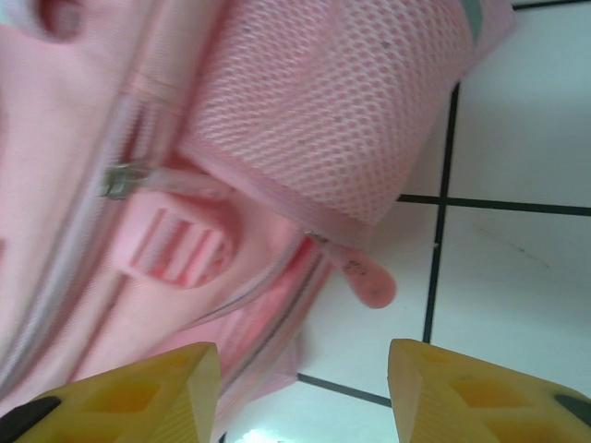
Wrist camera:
Operator: What distance is point 401,86 from the camera at in centimeters?
Robot: Its depth is about 10.9 cm.
Operator: Between point 17,113 and point 488,247, which is nearer the lens?
Robot: Point 17,113 sits closer.
Operator: Check whether the distance from the camera to point 428,256 exceeds 8 cm. Reply YES or NO.
Robot: YES.
Operator: What's the camera depth reading for point 334,400 in centimeters?
Robot: Roughly 18.2 cm from the viewpoint.
Operator: From point 134,291, how far is point 209,67 in centimeters?
Robot: Around 8.5 cm.
Operator: how far is it point 334,400 to point 17,113
I need it in centimeters.
Robot: Straight line: 17.7 cm.
Operator: Along the viewing direction, how far away is point 134,291 in centimeters?
Robot: It's 13.6 cm away.
Operator: How much distance separates the camera from point 209,67 in centimeters?
Robot: Approximately 12.1 cm.
